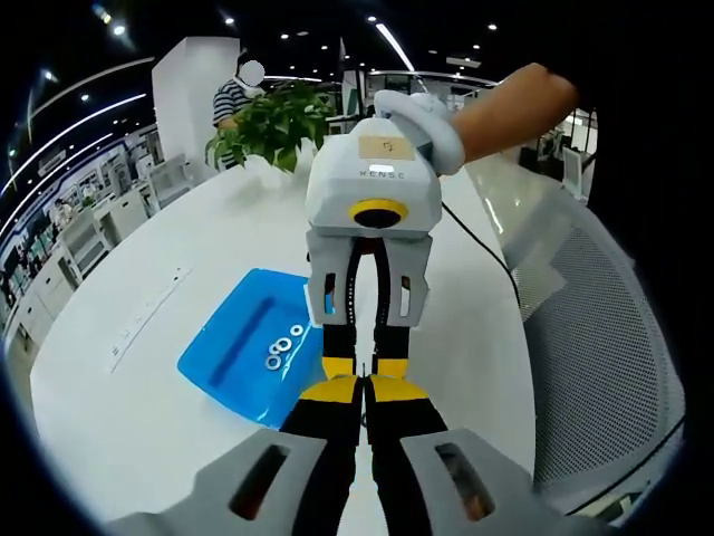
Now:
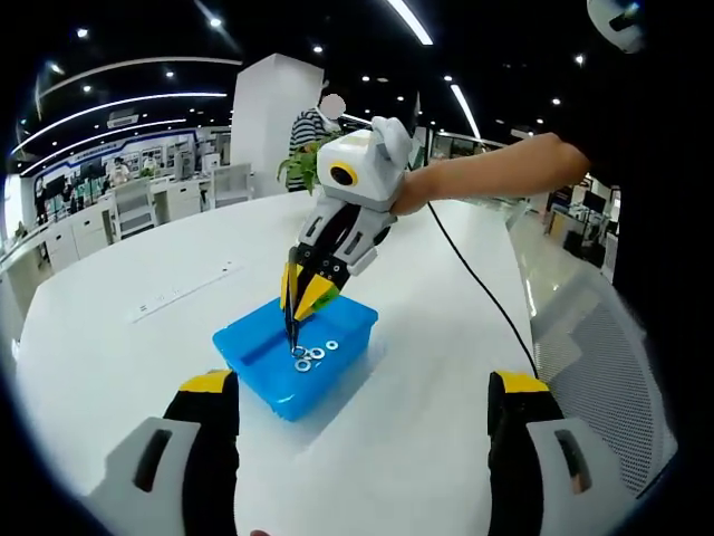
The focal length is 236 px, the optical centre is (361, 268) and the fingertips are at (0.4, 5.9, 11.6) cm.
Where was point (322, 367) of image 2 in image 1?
[295, 359]
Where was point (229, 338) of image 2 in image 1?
[194, 359]
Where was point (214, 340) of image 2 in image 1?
[180, 367]
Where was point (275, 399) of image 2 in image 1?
[256, 415]
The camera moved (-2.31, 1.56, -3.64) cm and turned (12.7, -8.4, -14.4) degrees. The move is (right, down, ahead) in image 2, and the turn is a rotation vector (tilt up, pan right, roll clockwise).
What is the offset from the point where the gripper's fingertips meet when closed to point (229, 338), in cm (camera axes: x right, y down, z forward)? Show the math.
Match in image 1: (194, 359)
Lens distortion: large, but it has little effect on this depth
With the camera's turn undone = (194, 359) rotated by (-12.7, 8.4, 14.4) degrees = (206, 370)
Shift in y = 370 - 338 = 32 px
Pixels from centre = 370 - 268 = 102 px
Depth = (focal length * move down - pixels from centre * move ahead) / shift = (236 * 1.56 - 102 * (-3.64)) / 32 = (368.16 - (-371.28)) / 32 = 739.44 / 32 = 23.1 cm
Right of the camera ~ -15.2 cm
Down from the camera ~ 8.0 cm
From the fingertips = (right, down, depth) - fingertips = (-15.2, 8.0, 23.1) - (0.4, 5.9, 11.6) = (-15.6, 2.1, 11.5) cm
Would closing now pinch that exact spot? no
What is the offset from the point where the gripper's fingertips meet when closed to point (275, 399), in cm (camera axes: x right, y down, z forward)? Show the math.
Match in image 1: (256, 415)
Lens distortion: too large to triangulate
Estimated depth ~ 16.4 cm
Right of the camera ~ -7.2 cm
Down from the camera ~ 10.8 cm
From the fingertips = (right, down, depth) - fingertips = (-7.2, 10.8, 16.4) - (0.4, 5.9, 11.6) = (-7.6, 4.9, 4.8) cm
Would closing now pinch that exact spot? no
